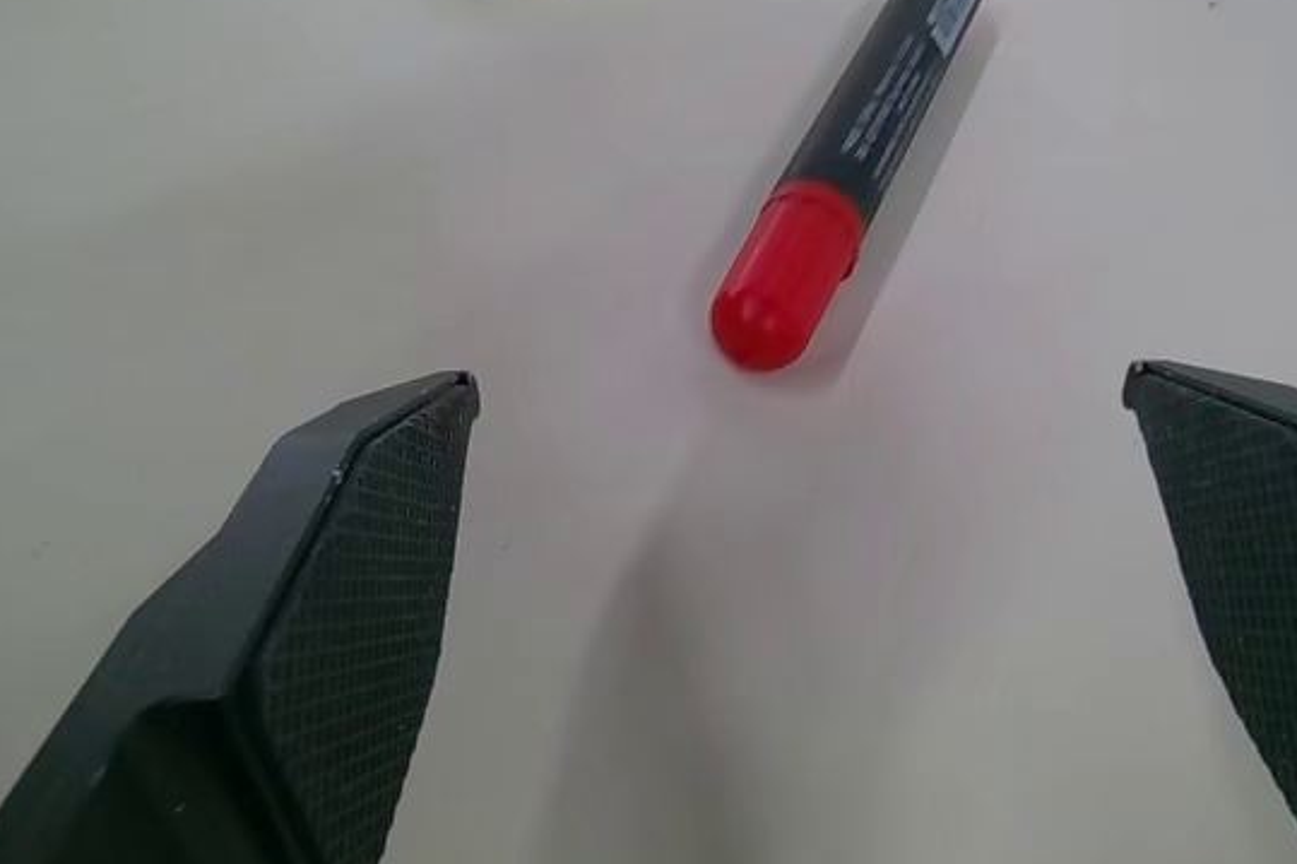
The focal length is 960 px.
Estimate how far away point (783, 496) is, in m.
0.141
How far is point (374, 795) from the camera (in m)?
0.069
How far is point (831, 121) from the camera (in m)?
0.174
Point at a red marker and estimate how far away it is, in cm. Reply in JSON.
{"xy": [797, 258], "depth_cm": 15.2}
